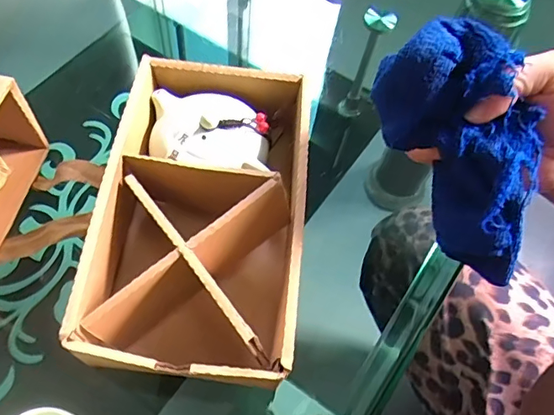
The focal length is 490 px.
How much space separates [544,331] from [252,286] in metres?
0.308

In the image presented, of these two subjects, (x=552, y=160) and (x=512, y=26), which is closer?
(x=552, y=160)

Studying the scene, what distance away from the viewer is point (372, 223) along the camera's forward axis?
912 mm

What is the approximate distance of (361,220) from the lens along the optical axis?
912 millimetres

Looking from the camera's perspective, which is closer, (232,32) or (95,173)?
(95,173)

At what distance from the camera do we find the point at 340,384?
77.6 centimetres

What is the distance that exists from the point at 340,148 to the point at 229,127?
42.7 cm

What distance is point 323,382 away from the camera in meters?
0.778

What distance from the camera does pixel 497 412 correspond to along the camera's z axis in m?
0.473

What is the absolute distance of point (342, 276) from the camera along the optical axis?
947 mm

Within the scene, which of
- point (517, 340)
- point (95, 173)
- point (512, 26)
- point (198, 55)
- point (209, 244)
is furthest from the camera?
point (198, 55)

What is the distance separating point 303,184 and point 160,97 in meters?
0.141

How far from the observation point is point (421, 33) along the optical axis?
0.259 m

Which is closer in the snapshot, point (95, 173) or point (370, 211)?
point (95, 173)

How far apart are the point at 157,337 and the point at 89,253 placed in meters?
0.084

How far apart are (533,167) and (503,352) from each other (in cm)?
26.7

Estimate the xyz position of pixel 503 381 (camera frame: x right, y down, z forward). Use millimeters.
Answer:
(213, 165, 472)

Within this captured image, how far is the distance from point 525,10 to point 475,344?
37.8 cm

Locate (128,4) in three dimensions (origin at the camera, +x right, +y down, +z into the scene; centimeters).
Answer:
(-80.5, -109.7, 258.9)

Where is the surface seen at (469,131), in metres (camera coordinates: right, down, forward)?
(0.105, -0.041, 0.271)

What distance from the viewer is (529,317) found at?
1.604 feet

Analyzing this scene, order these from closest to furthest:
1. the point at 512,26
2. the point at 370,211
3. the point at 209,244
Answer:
the point at 209,244 < the point at 512,26 < the point at 370,211

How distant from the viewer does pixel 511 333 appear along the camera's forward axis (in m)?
0.480
